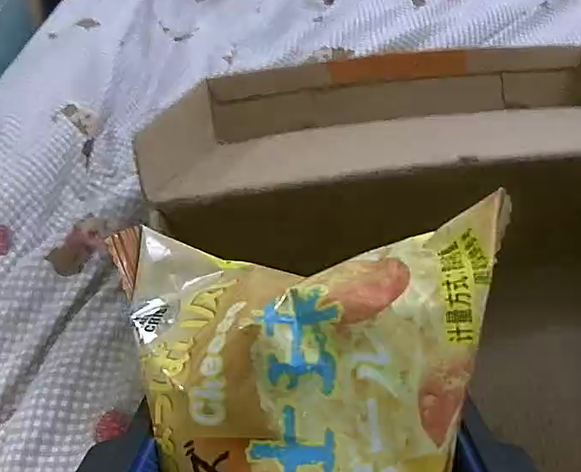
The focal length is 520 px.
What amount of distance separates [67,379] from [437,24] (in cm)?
53.0

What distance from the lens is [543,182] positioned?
0.205 meters

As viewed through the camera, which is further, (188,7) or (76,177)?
(188,7)

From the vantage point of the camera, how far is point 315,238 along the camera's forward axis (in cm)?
23.1

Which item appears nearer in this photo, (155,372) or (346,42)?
(155,372)

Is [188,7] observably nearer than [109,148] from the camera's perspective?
No

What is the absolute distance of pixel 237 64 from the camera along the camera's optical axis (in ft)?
1.717

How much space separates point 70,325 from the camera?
0.321 metres

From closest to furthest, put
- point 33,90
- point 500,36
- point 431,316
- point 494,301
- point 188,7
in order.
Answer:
point 431,316 < point 494,301 < point 33,90 < point 500,36 < point 188,7

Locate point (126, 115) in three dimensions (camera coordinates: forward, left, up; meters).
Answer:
(0.497, 0.164, 0.122)

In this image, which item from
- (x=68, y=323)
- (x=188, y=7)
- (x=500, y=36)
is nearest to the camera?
(x=68, y=323)

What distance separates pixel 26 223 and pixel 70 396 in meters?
0.152

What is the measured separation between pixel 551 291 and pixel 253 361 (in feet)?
0.760

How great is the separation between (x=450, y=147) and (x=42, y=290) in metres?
0.275

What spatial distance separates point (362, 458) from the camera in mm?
85

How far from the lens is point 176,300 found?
0.106m

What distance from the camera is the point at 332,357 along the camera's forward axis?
9.1cm

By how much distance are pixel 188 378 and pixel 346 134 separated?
0.225 meters

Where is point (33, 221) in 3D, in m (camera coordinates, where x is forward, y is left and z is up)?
(0.375, 0.201, 0.013)

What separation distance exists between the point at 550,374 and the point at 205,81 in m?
0.288

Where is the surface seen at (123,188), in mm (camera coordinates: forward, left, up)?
(366, 121, 36)

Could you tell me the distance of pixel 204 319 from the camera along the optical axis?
10.1 cm

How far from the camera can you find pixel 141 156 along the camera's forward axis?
20.2cm
